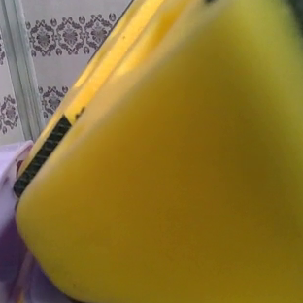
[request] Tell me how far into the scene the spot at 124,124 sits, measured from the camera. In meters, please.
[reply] The spot at 124,124 lies at roughly 0.035 m from the camera.
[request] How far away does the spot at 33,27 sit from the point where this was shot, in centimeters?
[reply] The distance from the camera to the spot at 33,27 is 71.2 cm.
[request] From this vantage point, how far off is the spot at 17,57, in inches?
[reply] Seen from the camera, the spot at 17,57 lies at a depth of 28.7 in.
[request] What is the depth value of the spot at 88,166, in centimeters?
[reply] Relative to the camera, the spot at 88,166 sits at a depth of 3.9 cm.
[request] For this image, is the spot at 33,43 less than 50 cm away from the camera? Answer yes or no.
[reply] no
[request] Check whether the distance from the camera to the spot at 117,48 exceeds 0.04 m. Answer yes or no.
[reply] yes
